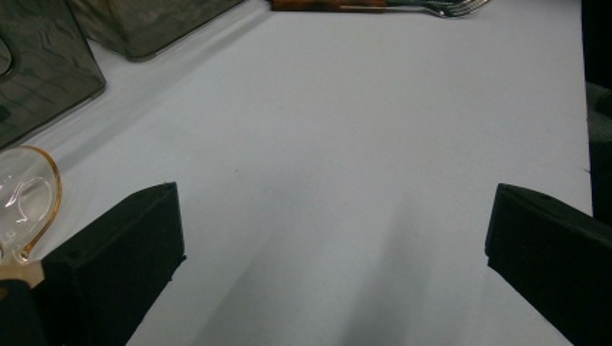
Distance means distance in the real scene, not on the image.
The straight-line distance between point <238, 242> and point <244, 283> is 1.7 centimetres.
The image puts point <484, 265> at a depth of 13.7 centimetres.
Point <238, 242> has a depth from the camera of 13.3 centimetres.
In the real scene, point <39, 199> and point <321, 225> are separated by 12.4 centimetres, point to point.
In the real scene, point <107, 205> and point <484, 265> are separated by 16.8 centimetres, point to point.
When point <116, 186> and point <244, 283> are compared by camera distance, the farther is point <116, 186>.
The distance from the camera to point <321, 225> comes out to 14.2 centimetres.
